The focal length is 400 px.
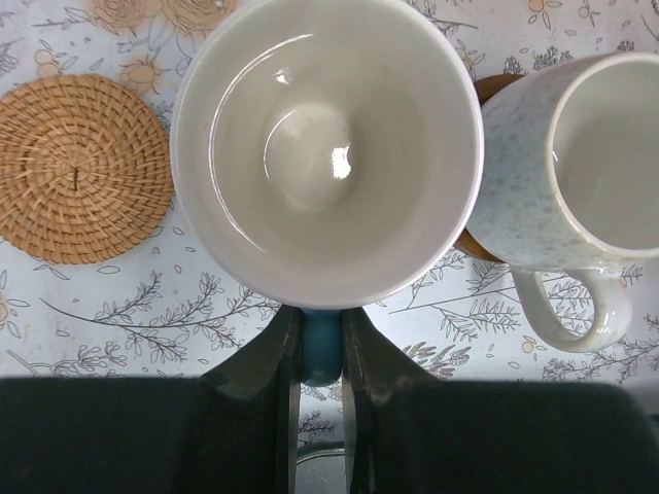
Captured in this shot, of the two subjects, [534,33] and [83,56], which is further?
[534,33]

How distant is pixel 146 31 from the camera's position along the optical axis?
0.692ft

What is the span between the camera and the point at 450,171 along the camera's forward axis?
4.51 inches

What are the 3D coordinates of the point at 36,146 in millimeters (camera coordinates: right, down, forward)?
(-151, -54, 202)

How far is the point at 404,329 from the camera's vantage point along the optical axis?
0.786ft

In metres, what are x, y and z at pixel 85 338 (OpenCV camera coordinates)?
(-0.134, 0.047, 0.217)

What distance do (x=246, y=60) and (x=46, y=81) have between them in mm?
157

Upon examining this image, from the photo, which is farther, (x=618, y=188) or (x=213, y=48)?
(x=618, y=188)

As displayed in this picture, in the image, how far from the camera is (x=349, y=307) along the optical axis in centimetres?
11.3

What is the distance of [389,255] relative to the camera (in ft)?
0.39

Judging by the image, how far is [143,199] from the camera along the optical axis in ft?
0.69

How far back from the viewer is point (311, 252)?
123mm

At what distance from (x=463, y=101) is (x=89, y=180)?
0.19 meters

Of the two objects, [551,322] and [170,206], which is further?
[170,206]

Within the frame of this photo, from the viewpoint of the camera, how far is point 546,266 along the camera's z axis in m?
0.18

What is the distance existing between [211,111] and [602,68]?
14.0cm

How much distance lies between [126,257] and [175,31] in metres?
0.12

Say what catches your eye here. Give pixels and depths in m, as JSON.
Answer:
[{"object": "tan woven round coaster", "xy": [82, 167], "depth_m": 0.206}]
